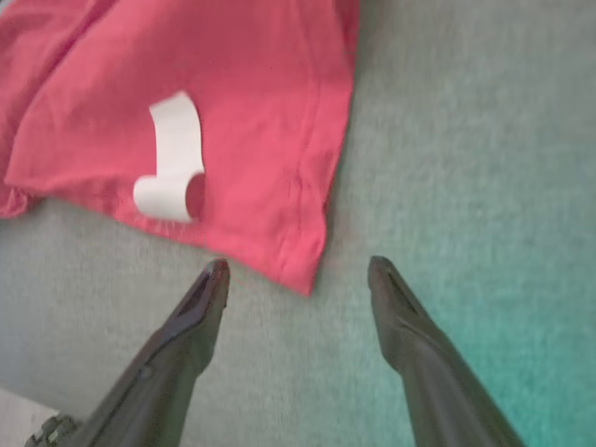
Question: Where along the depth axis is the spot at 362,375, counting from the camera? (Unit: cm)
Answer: around 10.7cm

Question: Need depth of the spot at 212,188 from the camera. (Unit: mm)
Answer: around 137mm

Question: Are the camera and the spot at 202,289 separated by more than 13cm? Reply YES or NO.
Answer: NO

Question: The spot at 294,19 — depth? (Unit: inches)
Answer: around 4.5in

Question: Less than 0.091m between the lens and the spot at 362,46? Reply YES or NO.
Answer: NO

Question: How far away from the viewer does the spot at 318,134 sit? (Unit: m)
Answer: around 0.120m

